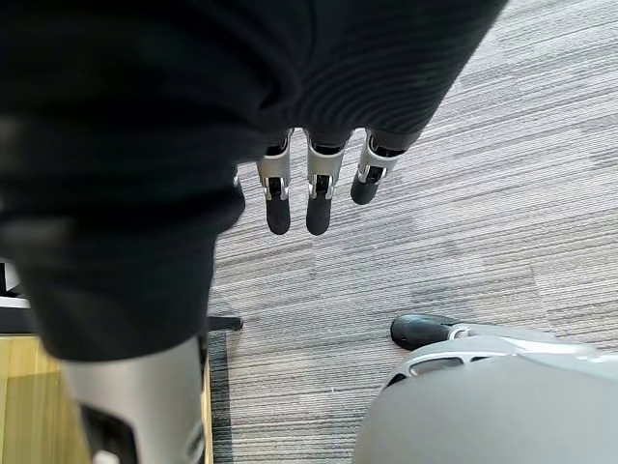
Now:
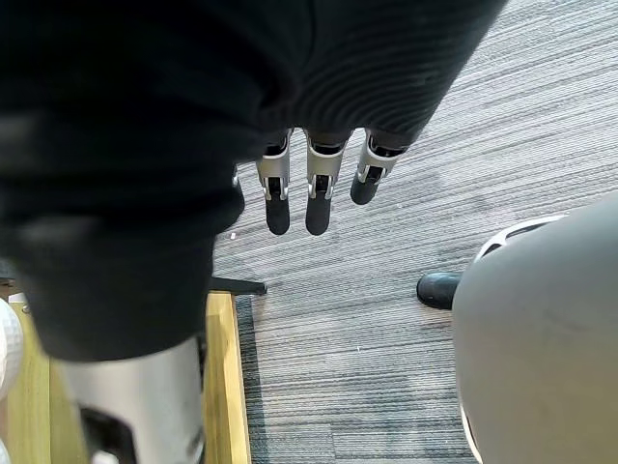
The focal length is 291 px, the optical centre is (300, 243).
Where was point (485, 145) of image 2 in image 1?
[455, 193]
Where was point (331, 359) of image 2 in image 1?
[305, 399]
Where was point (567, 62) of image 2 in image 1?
[531, 119]
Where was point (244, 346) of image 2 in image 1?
[216, 383]
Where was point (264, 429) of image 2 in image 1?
out of view
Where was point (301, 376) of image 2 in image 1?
[274, 417]
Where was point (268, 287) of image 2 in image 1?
[245, 322]
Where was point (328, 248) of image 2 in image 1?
[306, 285]
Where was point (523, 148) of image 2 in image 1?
[490, 198]
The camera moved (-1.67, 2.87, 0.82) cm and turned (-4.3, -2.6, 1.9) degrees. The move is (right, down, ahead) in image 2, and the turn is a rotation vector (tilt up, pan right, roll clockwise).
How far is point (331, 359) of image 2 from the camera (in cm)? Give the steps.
Match in image 1: (305, 399)
Lens distortion: small
With the camera's turn undone = (305, 399) rotated by (4.3, 2.6, -1.9) degrees = (322, 372)
Disparity in y = 372 - 359 = 13 px
Pixels from centre = 372 - 243 = 129 px
Depth = (focal length × move down - pixels from centre × move ahead) / disparity = (291 × 2.87 - 129 × 0.82) / 13 = (835.17 - 105.78) / 13 = 729.39 / 13 = 56.1 cm
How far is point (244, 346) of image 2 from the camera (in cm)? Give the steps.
Match in image 1: (216, 383)
Lens distortion: small
With the camera's turn undone = (216, 383) rotated by (4.3, 2.6, -1.9) degrees = (237, 358)
Disparity in y = 358 - 346 = 12 px
Pixels from centre = 358 - 243 = 115 px
Depth = (focal length × move down - pixels from centre × move ahead) / disparity = (291 × 2.87 - 115 × 0.82) / 12 = (835.17 - 94.3) / 12 = 740.87 / 12 = 61.7 cm
